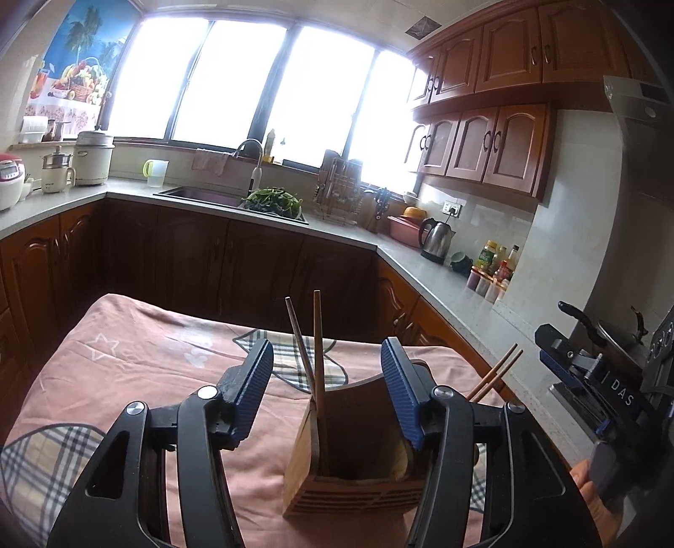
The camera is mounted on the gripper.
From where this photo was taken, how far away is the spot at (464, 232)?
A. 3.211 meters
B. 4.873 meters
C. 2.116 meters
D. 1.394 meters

D.

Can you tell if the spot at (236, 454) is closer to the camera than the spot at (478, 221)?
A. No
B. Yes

B.

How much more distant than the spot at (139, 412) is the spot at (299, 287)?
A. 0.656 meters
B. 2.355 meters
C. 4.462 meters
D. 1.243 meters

D.

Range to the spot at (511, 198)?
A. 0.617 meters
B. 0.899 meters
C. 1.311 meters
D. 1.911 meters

B.

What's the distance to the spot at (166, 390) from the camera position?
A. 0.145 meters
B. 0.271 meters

B.

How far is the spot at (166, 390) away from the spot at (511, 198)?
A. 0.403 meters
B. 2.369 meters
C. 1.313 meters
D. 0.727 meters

C.

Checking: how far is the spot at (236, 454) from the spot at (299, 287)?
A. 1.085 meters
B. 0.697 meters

A.

